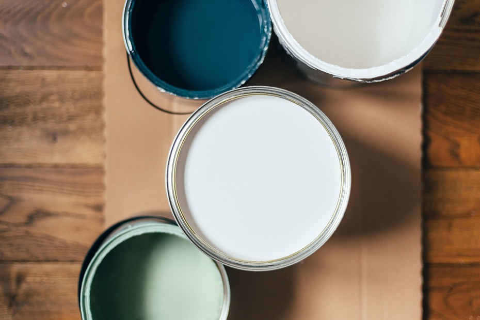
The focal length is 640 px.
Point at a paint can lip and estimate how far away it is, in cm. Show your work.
Location: (234, 259)
Edges: (192, 114), (322, 244)
Size in the image = sqrt((322 - 192)**2 + (244 - 114)**2) = 184 px
Real size ~ 16.7 cm
Depth = focal length * real size / size in the image = 640 * 16.7 / 184 = 58.1 cm
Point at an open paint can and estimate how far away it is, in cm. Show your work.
Location: (257, 178)
Edges: (174, 142), (342, 215)
Size in the image = sqrt((342 - 174)**2 + (215 - 142)**2) = 183 px
Real size ~ 16.9 cm
Depth = focal length * real size / size in the image = 640 * 16.9 / 183 = 59.1 cm
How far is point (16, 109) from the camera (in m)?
0.738
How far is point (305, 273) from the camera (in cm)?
66.5
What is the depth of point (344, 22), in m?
0.633
